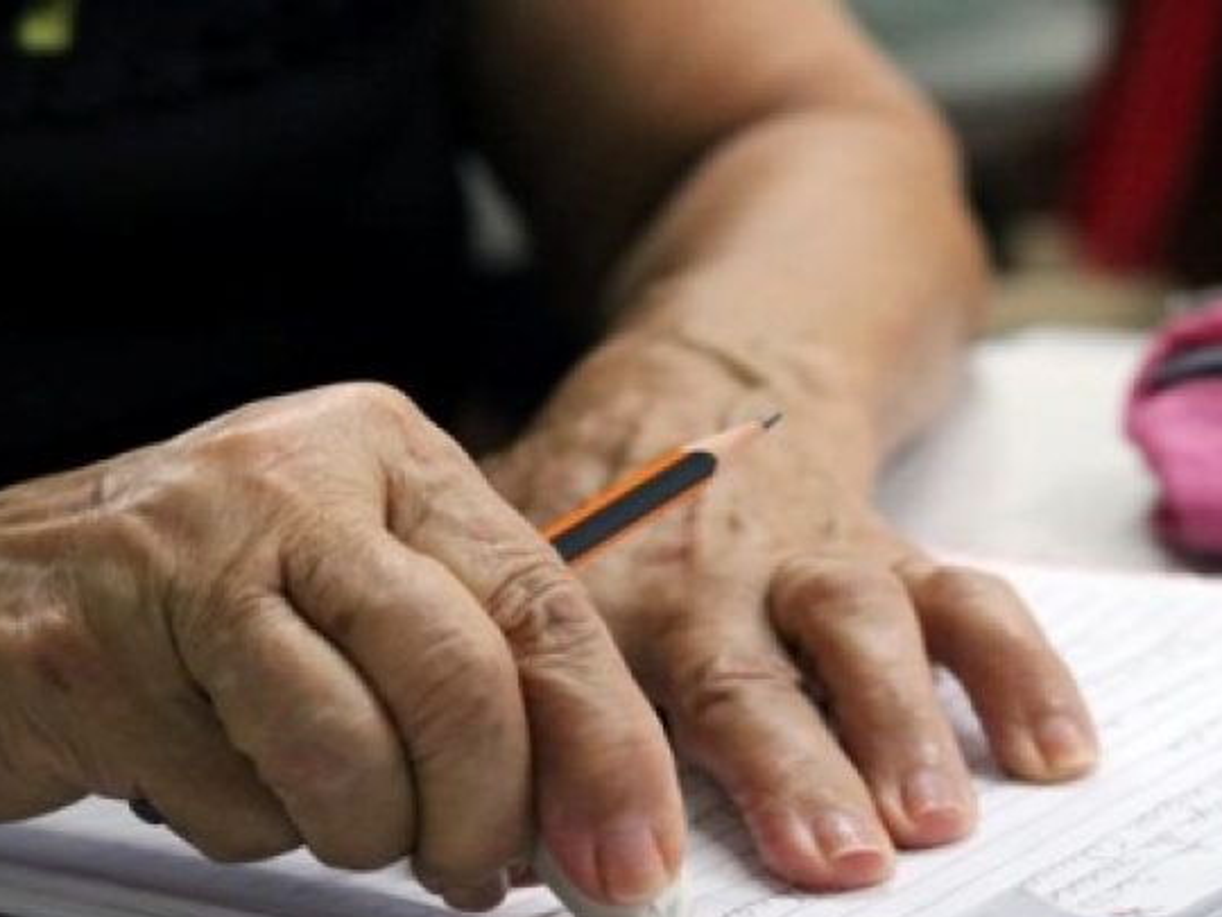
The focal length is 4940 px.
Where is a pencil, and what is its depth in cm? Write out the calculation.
Location: (646, 492)
Endpoints: (553, 546), (779, 413)
Size in pixels = sqrt((779 - 553)**2 + (546 - 413)**2) = 262 px
Physical size ~ 5.7 cm
Depth = focal length * physical size / size in pixels = 4940 * 5.7 / 262 = 107.5 cm
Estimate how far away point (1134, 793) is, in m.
1.042
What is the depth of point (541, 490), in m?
1.214
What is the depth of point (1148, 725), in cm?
108.7
